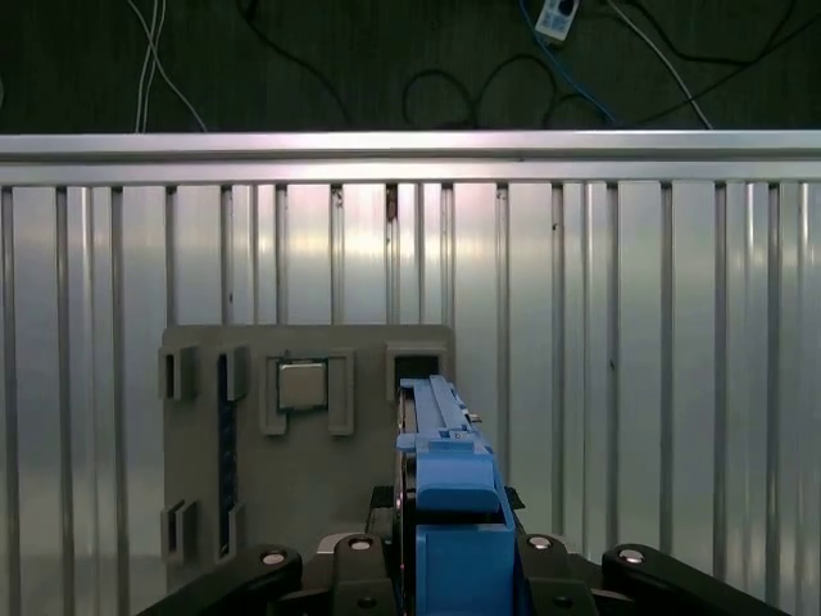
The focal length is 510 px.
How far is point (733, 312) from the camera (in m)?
0.369
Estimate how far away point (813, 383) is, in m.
0.371
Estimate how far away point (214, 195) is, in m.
0.367
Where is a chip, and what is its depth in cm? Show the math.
Location: (302, 383)
Opposite edges: (301, 360), (303, 408)
Apparent size = sqrt((303 - 301)^2 + (408 - 360)^2) = 48 px
Actual size: about 3.3 cm
Distance = focal length * actual size / apparent size = 510 * 3.3 / 48 = 35.1 cm
